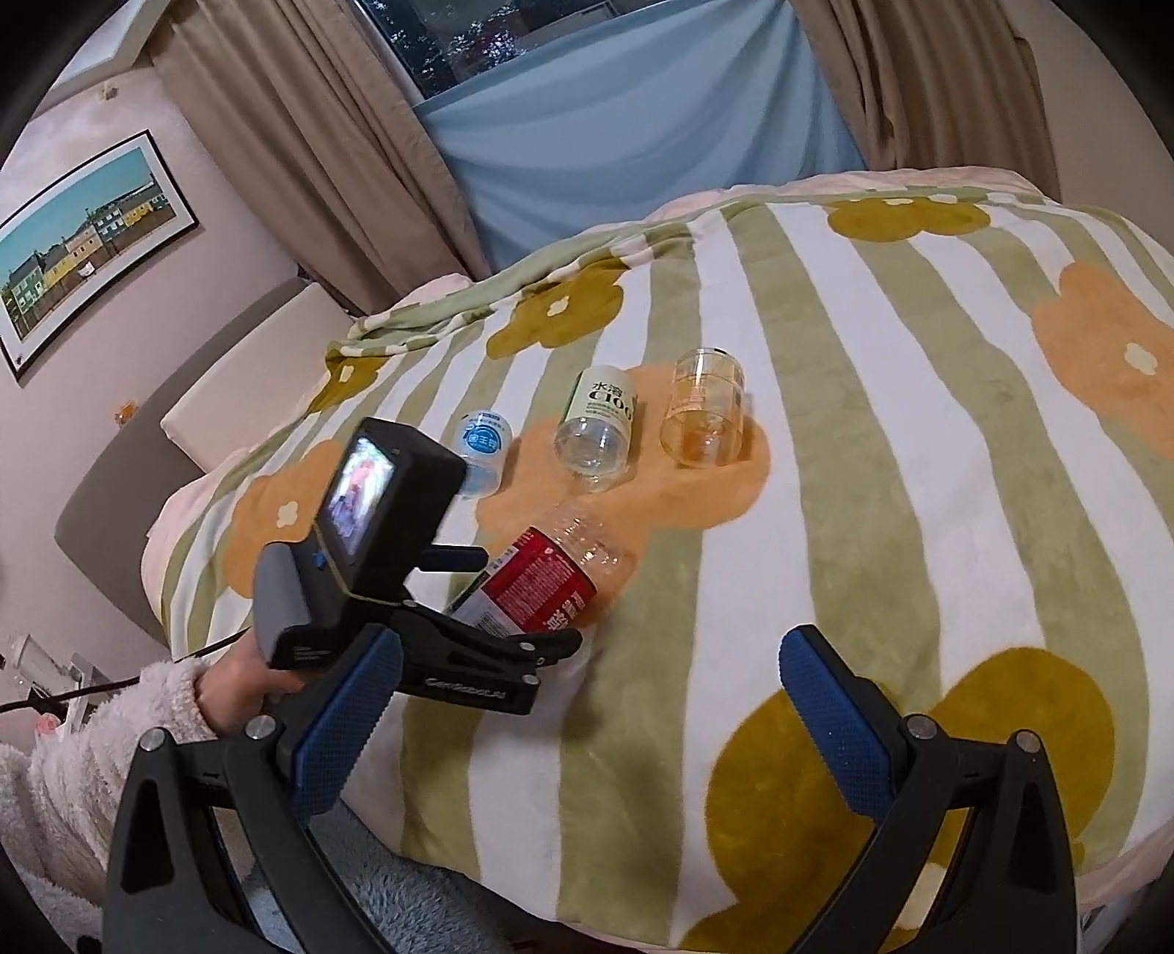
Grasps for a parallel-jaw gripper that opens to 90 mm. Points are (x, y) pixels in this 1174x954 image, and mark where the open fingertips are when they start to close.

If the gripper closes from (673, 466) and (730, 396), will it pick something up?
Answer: No

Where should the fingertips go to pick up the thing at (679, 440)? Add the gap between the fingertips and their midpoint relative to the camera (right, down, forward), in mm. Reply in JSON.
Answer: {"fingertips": [[662, 409], [768, 396]], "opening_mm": 89, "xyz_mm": [98, -77, 337]}

